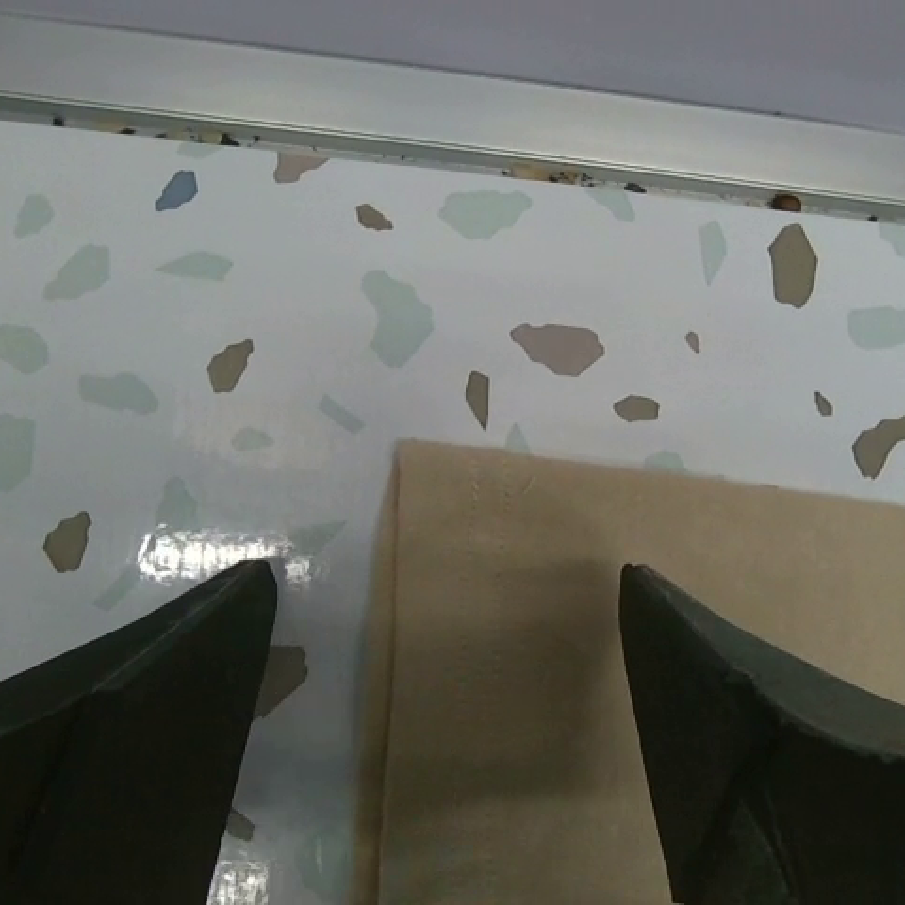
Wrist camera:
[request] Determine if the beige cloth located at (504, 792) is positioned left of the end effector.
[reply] No.
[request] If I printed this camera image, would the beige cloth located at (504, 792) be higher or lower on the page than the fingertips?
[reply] Lower.
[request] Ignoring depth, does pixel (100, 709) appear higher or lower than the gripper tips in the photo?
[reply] Lower.
